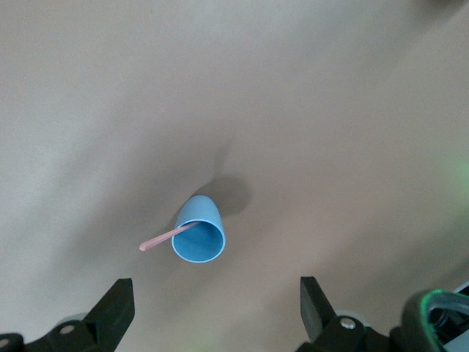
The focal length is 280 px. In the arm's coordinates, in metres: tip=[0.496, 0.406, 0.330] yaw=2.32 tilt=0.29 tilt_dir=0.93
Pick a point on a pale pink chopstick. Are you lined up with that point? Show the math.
Pale pink chopstick: at (147, 245)
Going straight down, the gripper lands at: (215, 135)
Offset right in the image ~ -0.093 m
Offset up in the image ~ -0.103 m
Image right, in the arm's axes = (cos(yaw), sin(yaw)) = (cos(2.32), sin(2.32)) = (-0.681, 0.732)
Image up, in the arm's axes = (-sin(yaw), cos(yaw)) = (-0.732, -0.681)
Move = offset right * image right + offset up * image up = -0.093 * (-0.681, 0.732) + (-0.103) * (-0.732, -0.681) = (0.139, 0.002) m
Target = tip + move = (0.496, 0.406) + (0.139, 0.002) = (0.635, 0.408) m
Length of the move = sqrt(0.139**2 + 0.002**2) = 0.139 m
Lined up (within 0.02 m)? 0.139 >= 0.02, so no
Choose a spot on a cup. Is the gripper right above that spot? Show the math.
Cup: at (201, 243)
Going straight down, the gripper lands at: (215, 135)
Offset right in the image ~ -0.032 m
Offset up in the image ~ -0.163 m
Image right, in the arm's axes = (cos(yaw), sin(yaw)) = (cos(2.32), sin(2.32)) = (-0.681, 0.732)
Image up, in the arm's axes = (-sin(yaw), cos(yaw)) = (-0.732, -0.681)
Move = offset right * image right + offset up * image up = -0.032 * (-0.681, 0.732) + (-0.163) * (-0.732, -0.681) = (0.141, 0.088) m
Target = tip + move = (0.496, 0.406) + (0.141, 0.088) = (0.637, 0.494) m
Length of the move = sqrt(0.141**2 + 0.088**2) = 0.166 m
Lined up (within 0.02 m)? 0.166 >= 0.02, so no
